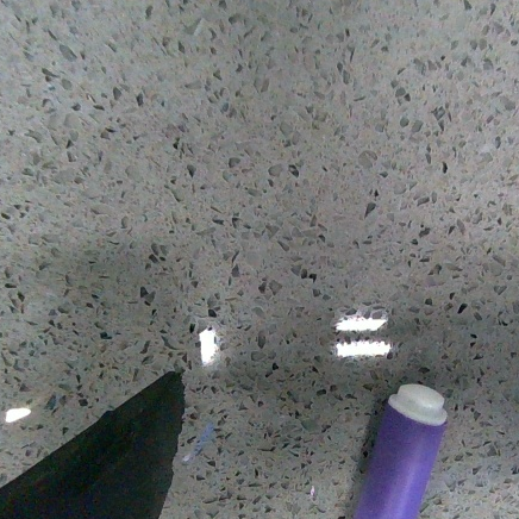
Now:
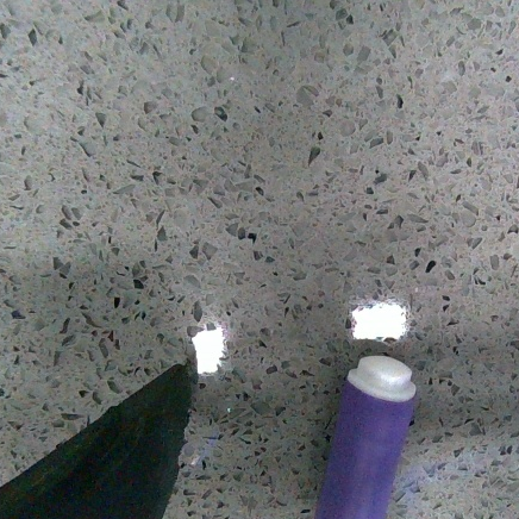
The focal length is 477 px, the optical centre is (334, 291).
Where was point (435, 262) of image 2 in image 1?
[466, 305]
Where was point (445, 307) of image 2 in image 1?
[472, 344]
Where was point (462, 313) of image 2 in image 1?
[486, 349]
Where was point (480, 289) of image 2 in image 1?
[502, 330]
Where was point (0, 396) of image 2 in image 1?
[81, 406]
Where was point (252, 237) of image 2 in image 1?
[312, 276]
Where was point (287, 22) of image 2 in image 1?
[353, 94]
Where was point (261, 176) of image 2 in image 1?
[323, 224]
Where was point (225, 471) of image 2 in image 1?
[274, 480]
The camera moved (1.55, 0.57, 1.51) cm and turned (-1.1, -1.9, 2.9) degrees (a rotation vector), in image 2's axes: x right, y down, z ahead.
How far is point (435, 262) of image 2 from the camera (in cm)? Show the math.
Match in image 1: (466, 305)
Lens distortion: small
Without the rotation = (466, 305) rotated by (1.1, 1.9, -2.9) degrees = (483, 289)
Shift in x = 483 - 435 = 48 px
Pixels from centre = 483 - 334 = 149 px
Depth = (focal length · move right - pixels from centre · move ahead) / shift = (477 · 1.55 - 149 · 1.51) / 48 = (739.35 - 224.99) / 48 = 514.36 / 48 = 10.7 cm
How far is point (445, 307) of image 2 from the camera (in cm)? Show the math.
Match in image 1: (472, 344)
Lens distortion: small
Without the rotation = (472, 344) rotated by (1.1, 1.9, -2.9) degrees = (491, 328)
Shift in x = 491 - 445 = 46 px
Pixels from centre = 491 - 334 = 157 px
Depth = (focal length · move right - pixels from centre · move ahead) / shift = (477 · 1.55 - 157 · 1.51) / 46 = (739.35 - 237.07) / 46 = 502.28 / 46 = 10.9 cm
